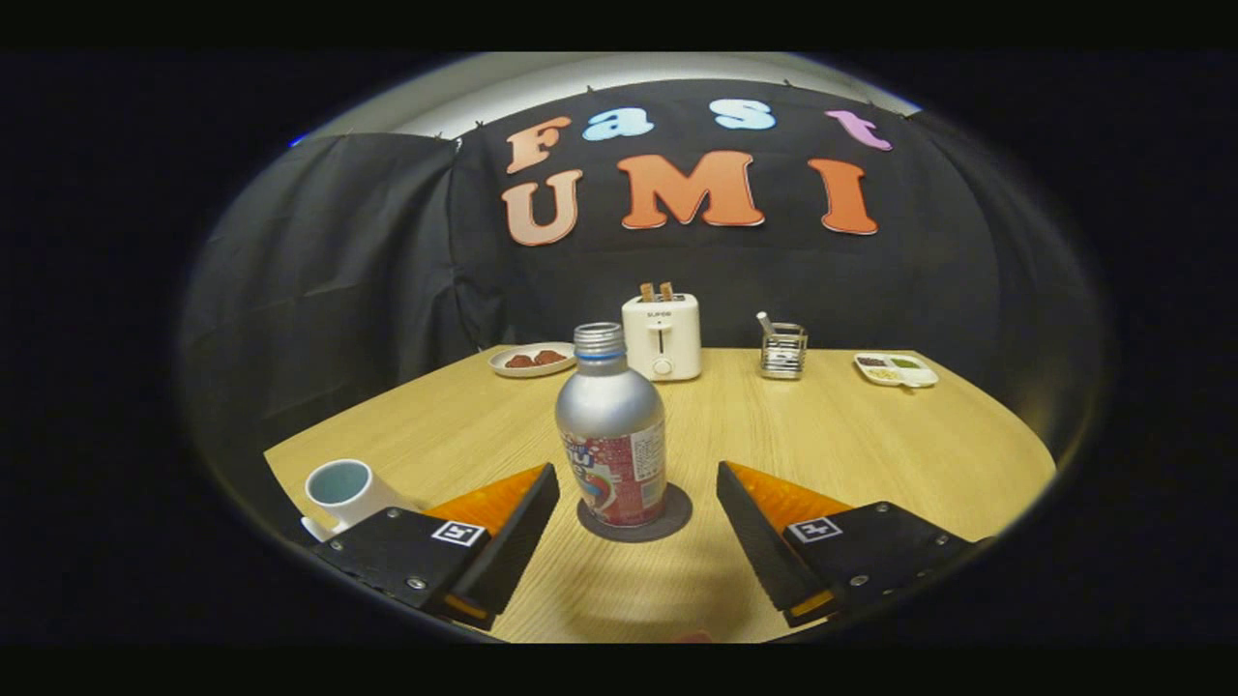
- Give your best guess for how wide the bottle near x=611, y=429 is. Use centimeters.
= 7.0
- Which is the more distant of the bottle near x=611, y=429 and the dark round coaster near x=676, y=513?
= dark round coaster
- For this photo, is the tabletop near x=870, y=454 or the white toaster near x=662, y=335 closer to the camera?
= tabletop
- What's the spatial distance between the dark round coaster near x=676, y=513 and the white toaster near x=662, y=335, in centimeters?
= 38.5
